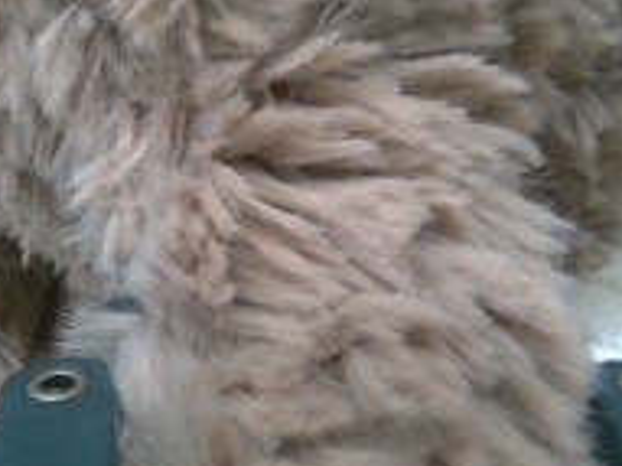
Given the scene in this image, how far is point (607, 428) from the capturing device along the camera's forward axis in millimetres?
69

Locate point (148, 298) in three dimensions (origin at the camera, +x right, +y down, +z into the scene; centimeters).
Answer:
(-1.7, 0.7, 7.1)

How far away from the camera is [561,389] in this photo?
70 mm

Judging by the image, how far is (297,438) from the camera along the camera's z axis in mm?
62

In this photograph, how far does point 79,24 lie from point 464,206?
44 mm

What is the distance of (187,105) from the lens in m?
0.073

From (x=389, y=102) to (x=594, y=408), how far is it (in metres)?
0.036

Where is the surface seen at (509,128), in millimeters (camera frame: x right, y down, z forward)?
(21, -11, 77)

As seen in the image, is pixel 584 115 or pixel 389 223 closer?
pixel 389 223

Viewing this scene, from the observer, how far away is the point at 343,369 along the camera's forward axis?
0.213 feet

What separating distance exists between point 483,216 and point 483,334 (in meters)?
0.012

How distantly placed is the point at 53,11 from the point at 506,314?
5.7 cm

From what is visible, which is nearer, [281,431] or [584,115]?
[281,431]

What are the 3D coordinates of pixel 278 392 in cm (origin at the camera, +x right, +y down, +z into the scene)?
(-0.3, 1.4, 6.4)

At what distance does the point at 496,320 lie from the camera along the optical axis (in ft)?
0.228

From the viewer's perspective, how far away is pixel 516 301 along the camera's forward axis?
70 millimetres

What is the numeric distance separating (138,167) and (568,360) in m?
0.047

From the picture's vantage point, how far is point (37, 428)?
6.4 cm

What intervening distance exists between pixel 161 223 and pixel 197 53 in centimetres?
1.8

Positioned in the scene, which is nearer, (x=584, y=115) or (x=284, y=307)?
(x=284, y=307)

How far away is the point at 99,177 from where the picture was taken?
0.247ft
